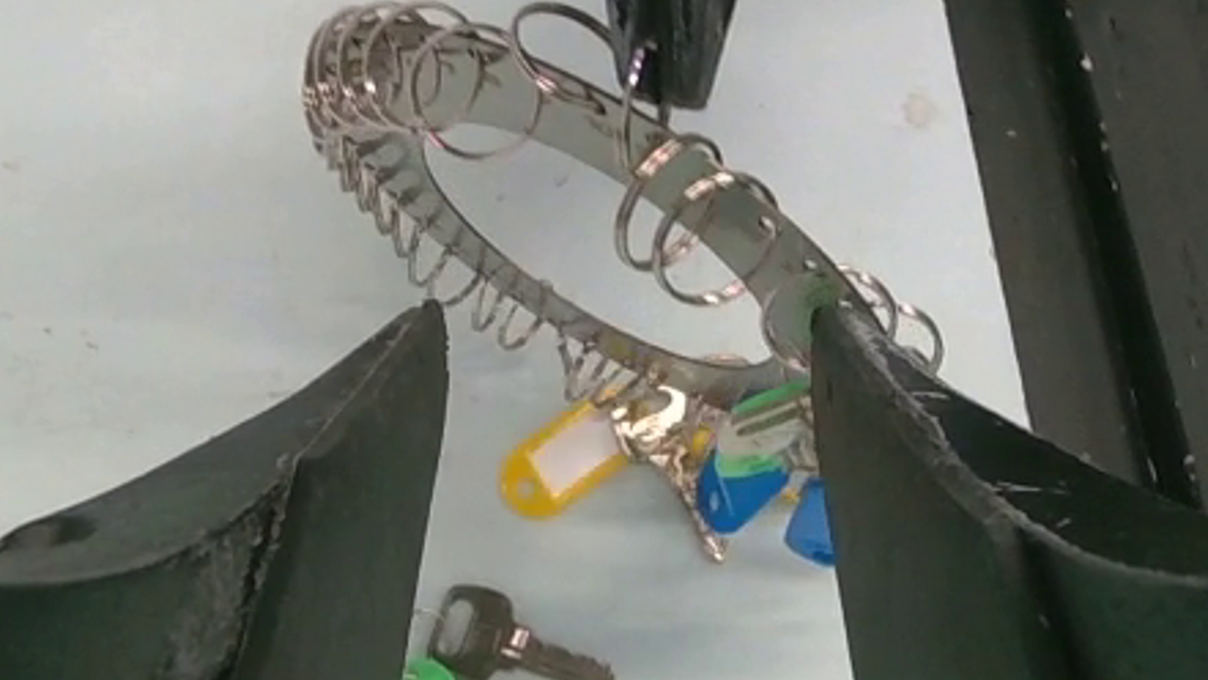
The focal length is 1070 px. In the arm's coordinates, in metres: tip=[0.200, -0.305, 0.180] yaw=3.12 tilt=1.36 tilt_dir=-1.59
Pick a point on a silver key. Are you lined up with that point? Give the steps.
Silver key: pixel (477, 637)
Spot straight below the gripper: (663, 539)
Offset right in the picture ≈ -0.050 m
Offset up in the picture ≈ -0.025 m
Picture right, in the arm's axes = (cos(yaw), sin(yaw)) = (cos(3.12), sin(3.12)) = (-1.000, 0.022)
Picture up, in the arm's axes = (-sin(yaw), cos(yaw)) = (-0.022, -1.000)
Move = offset right · picture right + offset up · picture up = -0.050 · (-1.000, 0.022) + (-0.025) · (-0.022, -1.000) = (0.051, 0.024) m
New position = tip + move = (0.200, -0.305) + (0.051, 0.024) = (0.251, -0.281) m
Distance to move = √(0.051² + 0.024²) = 0.056 m
Lined up (within 0.02 m)? 0.056 ≥ 0.02, so no
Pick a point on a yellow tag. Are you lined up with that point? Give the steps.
Yellow tag: pixel (568, 453)
Spot straight below the gripper: (663, 539)
Offset right in the picture ≈ -0.027 m
Offset up in the picture ≈ 0.023 m
Picture right, in the arm's axes = (cos(yaw), sin(yaw)) = (cos(3.12), sin(3.12)) = (-1.000, 0.022)
Picture up, in the arm's axes = (-sin(yaw), cos(yaw)) = (-0.022, -1.000)
Move = offset right · picture right + offset up · picture up = -0.027 · (-1.000, 0.022) + 0.023 · (-0.022, -1.000) = (0.026, -0.024) m
New position = tip + move = (0.200, -0.305) + (0.026, -0.024) = (0.226, -0.329) m
Distance to move = √(0.026² + (-0.024)²) = 0.035 m
Lined up (within 0.02 m)? 0.035 ≥ 0.02, so no
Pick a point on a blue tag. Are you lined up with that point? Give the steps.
Blue tag: pixel (727, 500)
Spot straight below the gripper: (663, 539)
Offset right in the picture ≈ 0.018 m
Offset up in the picture ≈ 0.005 m
Picture right, in the arm's axes = (cos(yaw), sin(yaw)) = (cos(3.12), sin(3.12)) = (-1.000, 0.022)
Picture up, in the arm's axes = (-sin(yaw), cos(yaw)) = (-0.022, -1.000)
Move = offset right · picture right + offset up · picture up = 0.018 · (-1.000, 0.022) + 0.005 · (-0.022, -1.000) = (-0.018, -0.005) m
New position = tip + move = (0.200, -0.305) + (-0.018, -0.005) = (0.182, -0.310) m
Distance to move = √((-0.018)² + (-0.005)²) = 0.019 m
Lined up (within 0.02 m)? 0.019 < 0.02, so yes
